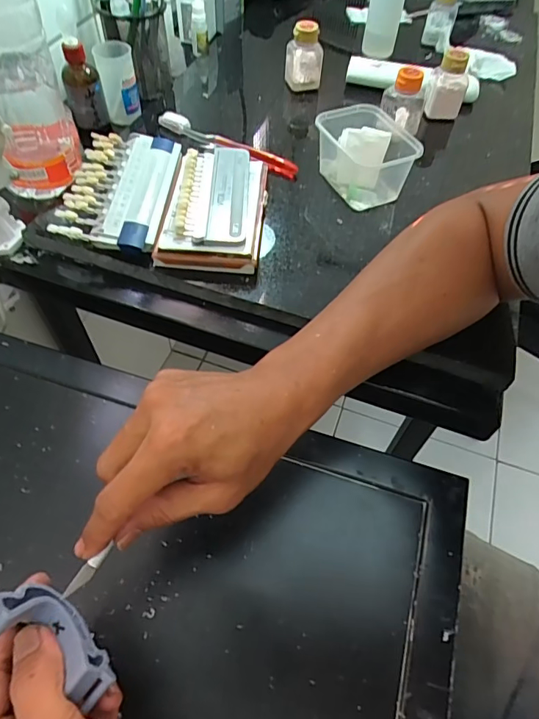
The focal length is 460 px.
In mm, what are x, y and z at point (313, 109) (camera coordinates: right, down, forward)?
(63, -360, 667)

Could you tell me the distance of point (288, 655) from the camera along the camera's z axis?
1.070 ft

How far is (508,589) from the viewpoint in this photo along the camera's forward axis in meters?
0.469

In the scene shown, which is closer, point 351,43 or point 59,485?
point 59,485

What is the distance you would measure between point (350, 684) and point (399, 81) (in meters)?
0.590

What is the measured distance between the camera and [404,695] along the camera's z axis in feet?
1.028

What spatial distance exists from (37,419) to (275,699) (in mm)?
294

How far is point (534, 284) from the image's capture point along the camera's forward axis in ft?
1.088

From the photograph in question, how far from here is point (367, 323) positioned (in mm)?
325

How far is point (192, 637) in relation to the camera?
0.328 metres

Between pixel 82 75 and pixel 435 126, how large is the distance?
0.446m

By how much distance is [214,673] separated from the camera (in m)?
0.318

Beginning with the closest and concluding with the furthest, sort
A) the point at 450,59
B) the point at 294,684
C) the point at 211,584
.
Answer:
the point at 294,684 < the point at 211,584 < the point at 450,59

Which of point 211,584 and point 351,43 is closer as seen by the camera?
point 211,584

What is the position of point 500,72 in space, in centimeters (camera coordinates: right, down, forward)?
(34.6, -42.9, 69.3)

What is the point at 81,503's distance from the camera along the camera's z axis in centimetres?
37.6

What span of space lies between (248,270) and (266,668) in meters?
0.316

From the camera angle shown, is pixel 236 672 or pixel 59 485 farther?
pixel 59 485

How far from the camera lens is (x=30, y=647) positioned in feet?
0.794

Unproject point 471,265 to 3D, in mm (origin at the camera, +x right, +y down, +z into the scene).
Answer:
(156, -73, 359)

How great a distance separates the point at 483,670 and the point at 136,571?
1.129 ft

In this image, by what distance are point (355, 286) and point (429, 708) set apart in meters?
0.295

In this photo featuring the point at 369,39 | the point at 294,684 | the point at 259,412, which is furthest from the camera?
the point at 369,39
